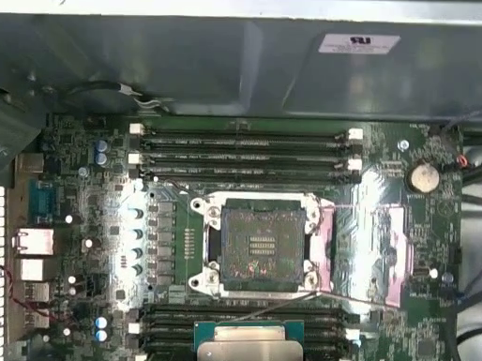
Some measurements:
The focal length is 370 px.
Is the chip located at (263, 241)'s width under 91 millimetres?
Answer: Yes
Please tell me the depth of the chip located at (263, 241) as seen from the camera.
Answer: Around 26.4 centimetres
